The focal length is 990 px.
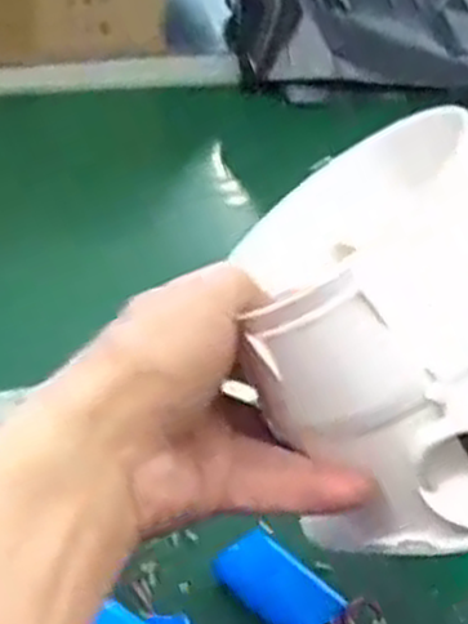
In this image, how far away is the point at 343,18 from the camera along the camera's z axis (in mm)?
939

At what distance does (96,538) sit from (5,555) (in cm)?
3.0

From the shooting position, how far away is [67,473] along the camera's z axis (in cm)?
27.4

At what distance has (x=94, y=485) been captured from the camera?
280 millimetres

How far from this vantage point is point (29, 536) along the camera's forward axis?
10.43 inches

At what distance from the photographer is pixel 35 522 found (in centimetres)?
26.7

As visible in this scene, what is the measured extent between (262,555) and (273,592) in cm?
2.2

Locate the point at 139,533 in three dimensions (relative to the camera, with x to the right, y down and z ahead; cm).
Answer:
(-2.9, 6.7, 30.0)

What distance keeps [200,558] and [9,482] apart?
27.2cm

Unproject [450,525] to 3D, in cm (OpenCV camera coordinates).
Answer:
(7.1, 7.0, 31.4)

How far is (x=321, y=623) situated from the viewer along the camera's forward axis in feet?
1.57

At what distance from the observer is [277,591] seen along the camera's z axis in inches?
19.40

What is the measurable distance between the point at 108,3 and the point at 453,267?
26.98 inches

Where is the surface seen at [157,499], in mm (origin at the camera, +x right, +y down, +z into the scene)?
(-23, 57, 300)

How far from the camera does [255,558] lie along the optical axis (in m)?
0.51

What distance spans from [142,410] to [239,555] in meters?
0.24

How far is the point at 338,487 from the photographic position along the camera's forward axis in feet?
1.05
